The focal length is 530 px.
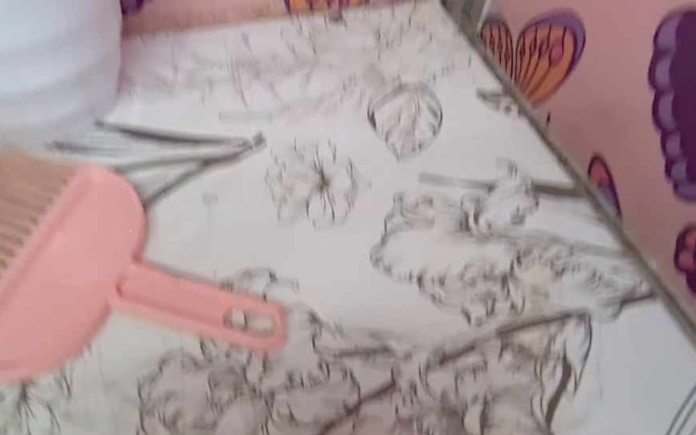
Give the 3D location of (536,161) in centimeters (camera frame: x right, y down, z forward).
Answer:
(10.2, -2.8, 32.5)

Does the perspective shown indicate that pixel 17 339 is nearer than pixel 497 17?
Yes

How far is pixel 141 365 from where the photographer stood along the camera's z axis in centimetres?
21.5

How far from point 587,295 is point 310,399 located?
0.14 m

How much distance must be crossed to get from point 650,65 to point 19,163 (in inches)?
13.88

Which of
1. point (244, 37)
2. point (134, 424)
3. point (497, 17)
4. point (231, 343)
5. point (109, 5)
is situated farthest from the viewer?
point (497, 17)

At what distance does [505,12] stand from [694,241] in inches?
8.53

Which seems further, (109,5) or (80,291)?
(109,5)

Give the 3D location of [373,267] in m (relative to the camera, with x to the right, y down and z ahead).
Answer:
(0.010, 0.023, 0.264)

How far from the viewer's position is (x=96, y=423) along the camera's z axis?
0.645 ft

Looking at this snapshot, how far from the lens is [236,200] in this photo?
0.921ft

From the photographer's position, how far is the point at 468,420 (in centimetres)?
22.2

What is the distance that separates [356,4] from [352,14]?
53 mm

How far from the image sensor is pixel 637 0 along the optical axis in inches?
13.37

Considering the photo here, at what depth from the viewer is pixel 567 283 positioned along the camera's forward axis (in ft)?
0.89

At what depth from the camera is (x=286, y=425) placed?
20.9 centimetres

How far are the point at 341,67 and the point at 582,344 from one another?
214 millimetres

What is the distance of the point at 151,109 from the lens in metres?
0.32

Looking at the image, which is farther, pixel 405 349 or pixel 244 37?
pixel 244 37

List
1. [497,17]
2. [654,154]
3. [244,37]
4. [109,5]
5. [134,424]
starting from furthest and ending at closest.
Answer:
1. [497,17]
2. [244,37]
3. [654,154]
4. [109,5]
5. [134,424]

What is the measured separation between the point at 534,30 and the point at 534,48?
12 mm

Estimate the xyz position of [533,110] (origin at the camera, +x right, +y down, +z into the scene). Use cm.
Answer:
(13.2, -7.1, 43.0)

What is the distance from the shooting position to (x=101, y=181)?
0.27 m
